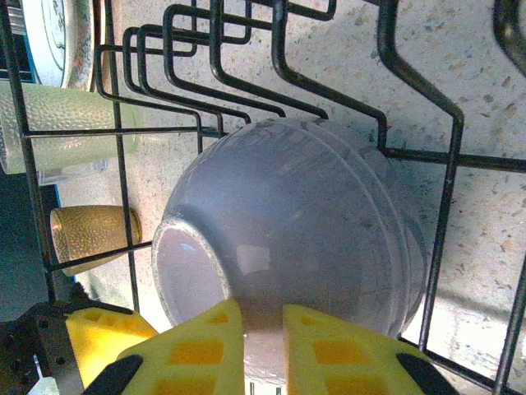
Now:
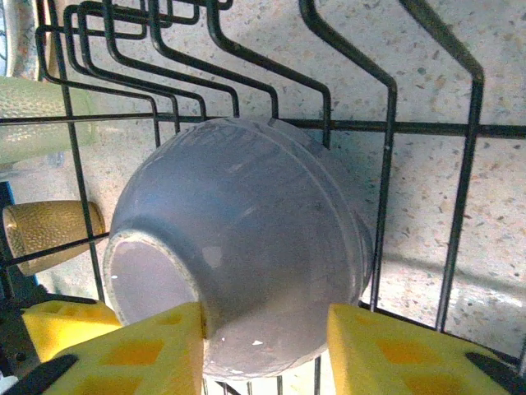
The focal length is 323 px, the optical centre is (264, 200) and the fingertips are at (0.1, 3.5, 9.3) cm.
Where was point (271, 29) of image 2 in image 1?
[322, 49]
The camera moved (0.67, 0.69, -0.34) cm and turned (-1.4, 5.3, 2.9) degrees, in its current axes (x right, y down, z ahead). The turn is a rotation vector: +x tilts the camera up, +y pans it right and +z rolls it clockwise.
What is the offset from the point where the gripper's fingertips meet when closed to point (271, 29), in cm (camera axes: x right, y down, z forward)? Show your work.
Match in image 1: (322, 49)
Lens distortion: small
With the camera's turn undone = (322, 49) rotated by (1.4, -5.3, -2.9) degrees = (284, 39)
Shift in x = 284 - 271 = 13 px
Pixels from centre = 284 - 264 = 20 px
Depth = (focal length * move right - pixels from centre * move ahead) / shift = (323 * 0.67 - 20 * (-0.34)) / 13 = (216.41 - (-6.8)) / 13 = 223.21 / 13 = 17.2 cm
Right of the camera = (x - centre x) * depth / focal length = (271 - 264) * 17.2 / 323 = 0.4 cm
Down from the camera = (y - centre y) * depth / focal length = (29 - 200) * 17.2 / 323 = -9.1 cm
From the fingertips = (right, down, depth) - fingertips = (0.4, -9.1, 17.2) - (0.1, 3.5, 9.3) = (0.3, -12.6, 7.9) cm
Would closing now pinch that exact spot? no
